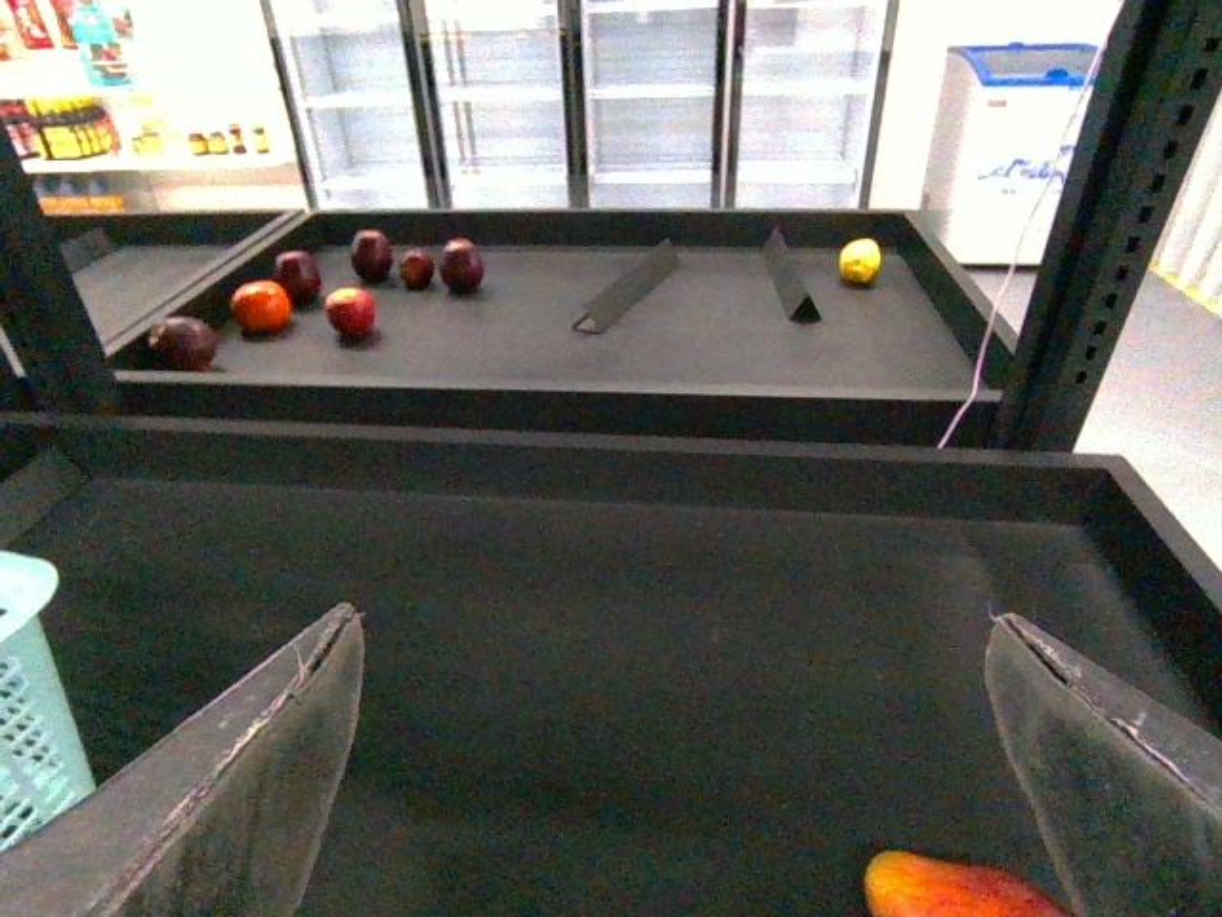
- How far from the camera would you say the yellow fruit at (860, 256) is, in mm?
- 1258 mm
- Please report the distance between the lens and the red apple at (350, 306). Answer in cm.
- 111 cm
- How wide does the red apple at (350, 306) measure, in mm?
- 68 mm
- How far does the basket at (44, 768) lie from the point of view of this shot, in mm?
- 435 mm
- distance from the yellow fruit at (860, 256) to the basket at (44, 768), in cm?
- 122 cm
